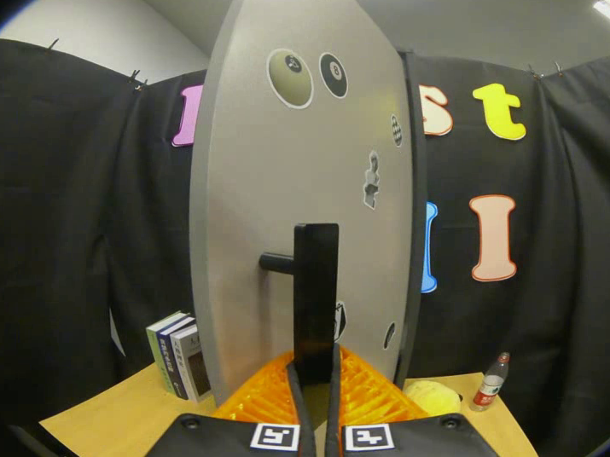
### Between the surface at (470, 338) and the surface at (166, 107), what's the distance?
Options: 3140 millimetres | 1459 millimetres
1459 millimetres

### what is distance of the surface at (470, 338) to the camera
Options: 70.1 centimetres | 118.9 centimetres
70.1 centimetres

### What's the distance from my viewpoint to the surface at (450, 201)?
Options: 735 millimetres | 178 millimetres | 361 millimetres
735 millimetres

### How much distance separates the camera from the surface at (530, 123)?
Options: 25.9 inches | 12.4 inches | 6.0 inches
25.9 inches

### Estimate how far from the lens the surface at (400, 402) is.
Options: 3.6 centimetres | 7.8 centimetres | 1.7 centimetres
7.8 centimetres

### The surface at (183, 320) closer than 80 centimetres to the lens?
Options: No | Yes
Yes

